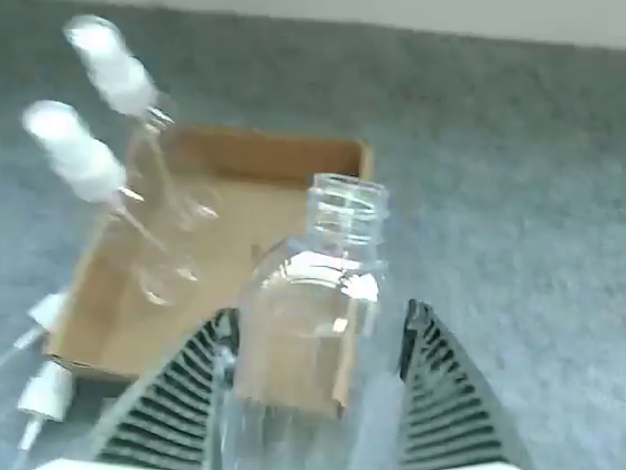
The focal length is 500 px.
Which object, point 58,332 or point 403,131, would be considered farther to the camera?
point 403,131

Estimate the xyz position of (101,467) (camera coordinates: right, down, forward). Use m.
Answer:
(-0.030, 0.033, 0.073)

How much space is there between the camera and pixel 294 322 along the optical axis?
0.368ft

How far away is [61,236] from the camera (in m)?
0.347

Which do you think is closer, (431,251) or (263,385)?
(263,385)

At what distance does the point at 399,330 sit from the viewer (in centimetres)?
11.7

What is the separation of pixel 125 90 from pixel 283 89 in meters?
0.175

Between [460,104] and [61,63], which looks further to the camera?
[61,63]

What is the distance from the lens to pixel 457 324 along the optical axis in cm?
29.3

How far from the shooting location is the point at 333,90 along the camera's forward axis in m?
0.388

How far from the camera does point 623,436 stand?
0.255 m

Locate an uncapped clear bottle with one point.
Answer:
(306, 304)

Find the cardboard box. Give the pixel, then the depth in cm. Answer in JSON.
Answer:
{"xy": [88, 333], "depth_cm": 28.8}

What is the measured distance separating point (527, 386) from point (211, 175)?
24.0 centimetres

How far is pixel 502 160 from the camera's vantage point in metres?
0.344

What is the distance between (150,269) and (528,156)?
10.39 inches

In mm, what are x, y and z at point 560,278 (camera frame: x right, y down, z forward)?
(149, 26, 300)

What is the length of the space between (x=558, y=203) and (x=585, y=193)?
2.0cm

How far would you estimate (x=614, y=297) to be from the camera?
0.956 ft
